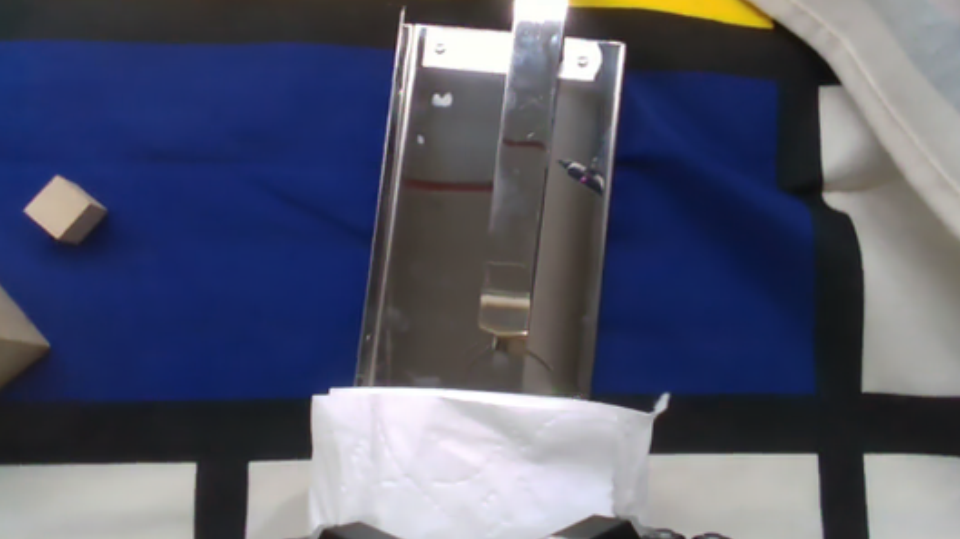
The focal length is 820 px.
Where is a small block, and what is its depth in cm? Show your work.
Pixel: (64, 209)
Edges: (47, 232), (82, 191)
Size in pixels = sqrt((82 - 47)^2 + (232 - 191)^2) = 54 px
Actual size: about 2.2 cm
Depth = focal length * actual size / size in pixels = 820 * 2.2 / 54 = 33.4 cm
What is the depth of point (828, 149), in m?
0.375
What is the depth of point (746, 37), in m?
0.382
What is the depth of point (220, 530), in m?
0.338
